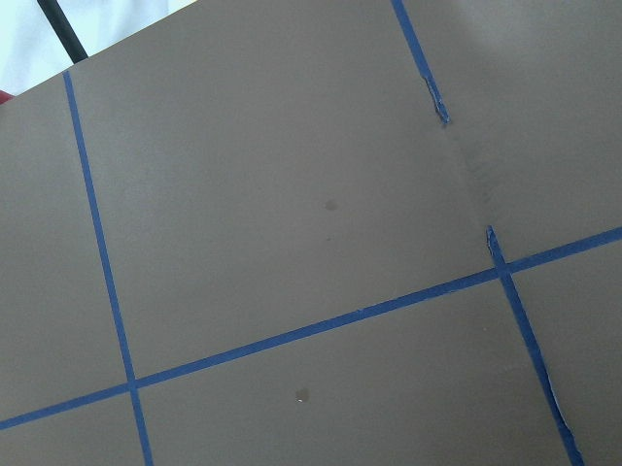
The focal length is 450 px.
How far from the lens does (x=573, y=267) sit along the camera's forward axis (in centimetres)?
39.0

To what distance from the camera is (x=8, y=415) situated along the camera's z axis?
1.771ft

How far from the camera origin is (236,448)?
0.458m

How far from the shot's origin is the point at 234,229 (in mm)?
483

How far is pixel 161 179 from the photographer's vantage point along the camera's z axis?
1.689 ft

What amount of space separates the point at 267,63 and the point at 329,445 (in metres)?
0.399

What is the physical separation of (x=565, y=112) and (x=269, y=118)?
11.22 inches

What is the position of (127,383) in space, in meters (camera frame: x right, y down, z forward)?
(-0.203, 0.164, 0.499)

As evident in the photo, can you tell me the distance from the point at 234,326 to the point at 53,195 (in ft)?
0.950

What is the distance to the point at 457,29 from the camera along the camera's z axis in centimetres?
44.1

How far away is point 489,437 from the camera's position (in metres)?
0.395

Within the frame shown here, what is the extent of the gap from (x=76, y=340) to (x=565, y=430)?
0.509 metres

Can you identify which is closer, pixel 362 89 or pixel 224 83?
pixel 362 89

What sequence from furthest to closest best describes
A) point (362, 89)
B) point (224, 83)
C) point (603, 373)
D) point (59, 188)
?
point (59, 188)
point (224, 83)
point (362, 89)
point (603, 373)

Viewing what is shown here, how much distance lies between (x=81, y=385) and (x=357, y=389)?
31.9 centimetres

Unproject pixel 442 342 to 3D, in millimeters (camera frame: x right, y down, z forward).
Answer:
(120, 98, 414)

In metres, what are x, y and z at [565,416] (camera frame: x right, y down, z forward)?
(0.214, 0.153, 0.380)

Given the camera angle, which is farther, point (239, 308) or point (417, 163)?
point (239, 308)

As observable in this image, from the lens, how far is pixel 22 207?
567 mm

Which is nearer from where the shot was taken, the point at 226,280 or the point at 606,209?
the point at 606,209

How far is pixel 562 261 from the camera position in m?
0.393

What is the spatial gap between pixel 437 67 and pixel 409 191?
4.95 inches

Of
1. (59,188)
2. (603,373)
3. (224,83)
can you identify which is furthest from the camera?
(59,188)
